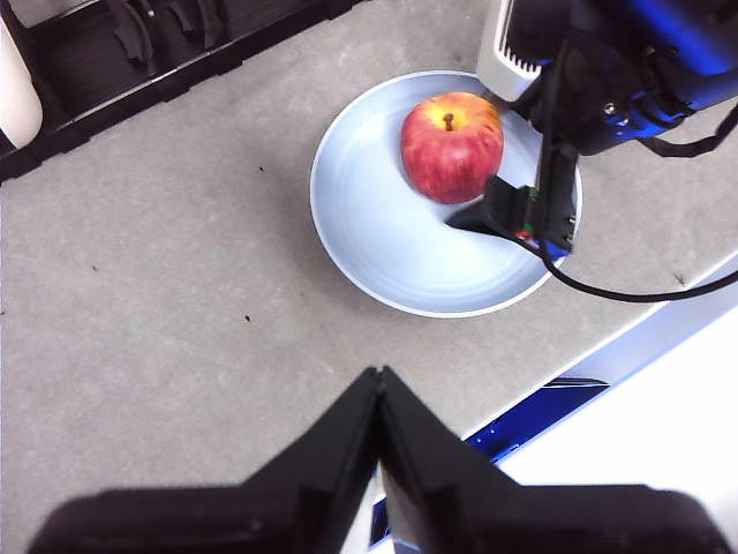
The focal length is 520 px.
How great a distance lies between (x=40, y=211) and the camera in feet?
1.340

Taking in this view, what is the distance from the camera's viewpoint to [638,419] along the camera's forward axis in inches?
14.16

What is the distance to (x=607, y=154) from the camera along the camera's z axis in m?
0.415

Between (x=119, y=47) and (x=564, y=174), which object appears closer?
(x=564, y=174)

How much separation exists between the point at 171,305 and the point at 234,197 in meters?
0.095

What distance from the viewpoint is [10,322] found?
0.383m

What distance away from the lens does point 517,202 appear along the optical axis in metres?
0.331

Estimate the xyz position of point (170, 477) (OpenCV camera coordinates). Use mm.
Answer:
(-138, 133, 351)

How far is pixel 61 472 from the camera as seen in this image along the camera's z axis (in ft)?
1.158

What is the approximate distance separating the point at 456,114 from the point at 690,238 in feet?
0.649

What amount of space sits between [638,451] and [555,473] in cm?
5.7

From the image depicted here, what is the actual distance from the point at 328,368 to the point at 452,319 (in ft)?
0.316

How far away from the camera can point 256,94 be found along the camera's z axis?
1.434 feet

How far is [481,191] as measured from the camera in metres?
0.386

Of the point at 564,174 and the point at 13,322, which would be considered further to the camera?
the point at 13,322

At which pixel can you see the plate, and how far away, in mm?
(381, 219), 397 mm

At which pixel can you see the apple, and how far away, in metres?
(452,146), 0.372 metres

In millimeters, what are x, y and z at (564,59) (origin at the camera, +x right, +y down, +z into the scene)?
(104, -122, 294)

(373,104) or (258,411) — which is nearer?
(258,411)
